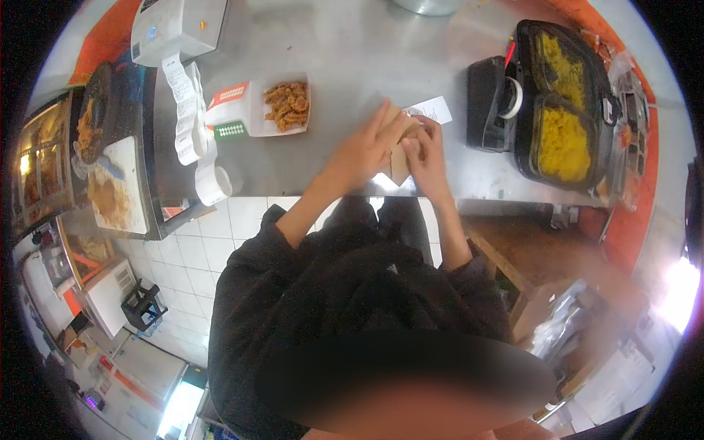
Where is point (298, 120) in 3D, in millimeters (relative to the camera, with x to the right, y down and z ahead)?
(-111, -174, 383)

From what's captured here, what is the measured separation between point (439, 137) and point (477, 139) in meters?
0.112

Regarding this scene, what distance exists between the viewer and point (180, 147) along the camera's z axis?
1.176 feet

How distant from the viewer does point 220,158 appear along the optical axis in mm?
450

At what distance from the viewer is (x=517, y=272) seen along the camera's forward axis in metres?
0.744

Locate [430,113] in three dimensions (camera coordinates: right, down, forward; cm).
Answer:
(14.3, -20.1, 40.0)

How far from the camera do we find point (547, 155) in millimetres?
382

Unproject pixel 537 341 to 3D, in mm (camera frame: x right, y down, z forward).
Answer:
(886, 628, 709)

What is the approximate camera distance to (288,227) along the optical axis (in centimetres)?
34.1

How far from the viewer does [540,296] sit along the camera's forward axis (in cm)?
64.4

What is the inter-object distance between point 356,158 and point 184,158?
1.226 feet

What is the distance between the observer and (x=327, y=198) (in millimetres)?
343

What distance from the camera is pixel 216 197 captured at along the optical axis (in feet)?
1.334

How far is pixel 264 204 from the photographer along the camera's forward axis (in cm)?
134.5
